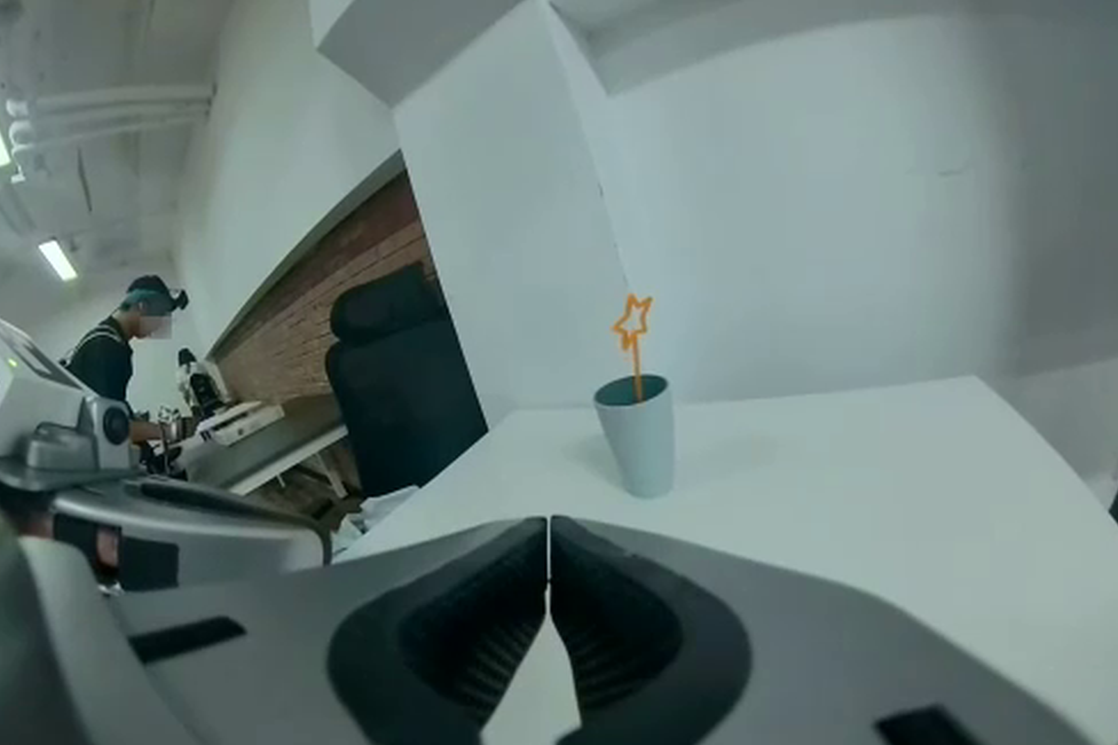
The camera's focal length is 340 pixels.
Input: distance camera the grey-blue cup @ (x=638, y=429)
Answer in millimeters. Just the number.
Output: 316
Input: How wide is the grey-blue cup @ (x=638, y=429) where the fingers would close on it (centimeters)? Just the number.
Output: 6.3
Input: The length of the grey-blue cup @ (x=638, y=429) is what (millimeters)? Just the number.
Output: 130
